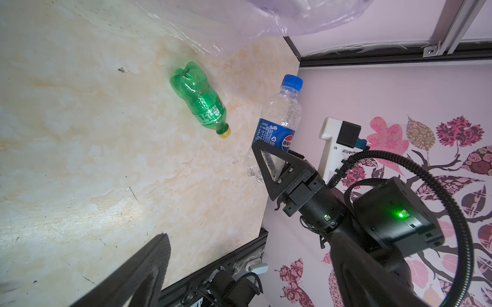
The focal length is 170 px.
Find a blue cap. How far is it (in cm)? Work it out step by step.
Pixel: (293, 82)
Edges: (283, 79), (302, 85)
Apparent span = √((302 - 283)² + (85 - 79)²) = 20 px
True span ≈ 2.9 cm
Distance = focal length × true span / apparent span = 170 × 2.9 / 20 = 24.6 cm
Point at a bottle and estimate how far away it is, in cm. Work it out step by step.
Pixel: (192, 87)
Edges: (191, 111), (215, 91)
Apparent span = √((215 - 191)² + (111 - 91)²) = 31 px
True span ≈ 5.8 cm
Distance = focal length × true span / apparent span = 170 × 5.8 / 31 = 31.8 cm
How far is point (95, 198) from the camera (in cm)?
26.3
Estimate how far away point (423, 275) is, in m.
0.49
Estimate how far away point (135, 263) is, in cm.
7.2
